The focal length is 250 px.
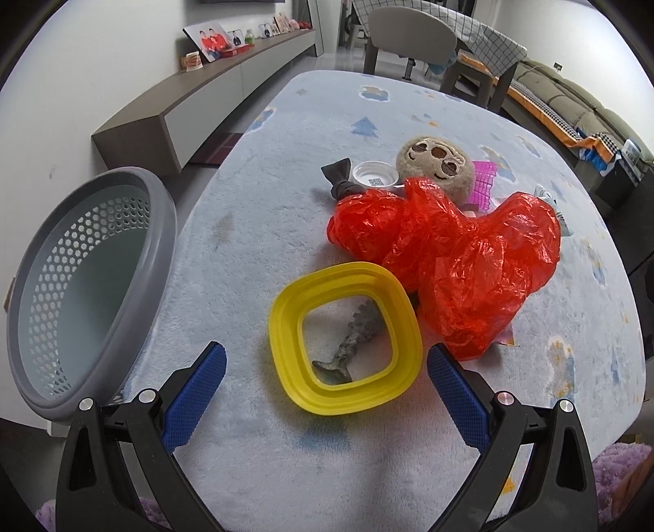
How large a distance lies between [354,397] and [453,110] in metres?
0.503

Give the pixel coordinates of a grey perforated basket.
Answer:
(81,287)

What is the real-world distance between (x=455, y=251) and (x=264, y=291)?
0.112 metres

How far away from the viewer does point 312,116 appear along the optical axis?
0.916ft

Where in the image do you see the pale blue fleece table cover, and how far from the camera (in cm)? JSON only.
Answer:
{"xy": [254, 254], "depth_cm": 16.8}

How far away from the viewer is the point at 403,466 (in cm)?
10.5

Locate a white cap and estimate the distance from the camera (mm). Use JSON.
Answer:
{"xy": [376, 174], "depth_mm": 217}

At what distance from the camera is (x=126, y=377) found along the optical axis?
11.2cm

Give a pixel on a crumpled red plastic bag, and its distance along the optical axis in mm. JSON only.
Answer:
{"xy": [450, 254], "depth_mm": 101}

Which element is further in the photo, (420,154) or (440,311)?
(420,154)

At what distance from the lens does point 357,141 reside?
25.2 centimetres

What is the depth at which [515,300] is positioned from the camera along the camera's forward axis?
0.243ft

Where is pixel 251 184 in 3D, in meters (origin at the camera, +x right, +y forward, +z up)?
(-0.067, 0.203, 0.078)

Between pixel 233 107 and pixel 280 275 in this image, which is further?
pixel 233 107

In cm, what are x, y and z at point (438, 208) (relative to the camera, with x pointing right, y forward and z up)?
(5.2, 10.7, 3.0)

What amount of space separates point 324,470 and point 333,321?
88mm

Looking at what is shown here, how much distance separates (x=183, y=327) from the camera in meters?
0.137

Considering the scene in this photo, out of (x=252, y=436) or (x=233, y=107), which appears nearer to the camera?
(x=252, y=436)

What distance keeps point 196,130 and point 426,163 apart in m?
0.735

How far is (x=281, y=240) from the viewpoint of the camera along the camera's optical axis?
0.575ft

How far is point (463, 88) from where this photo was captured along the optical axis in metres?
1.968

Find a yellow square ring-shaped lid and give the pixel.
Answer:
[346,340]
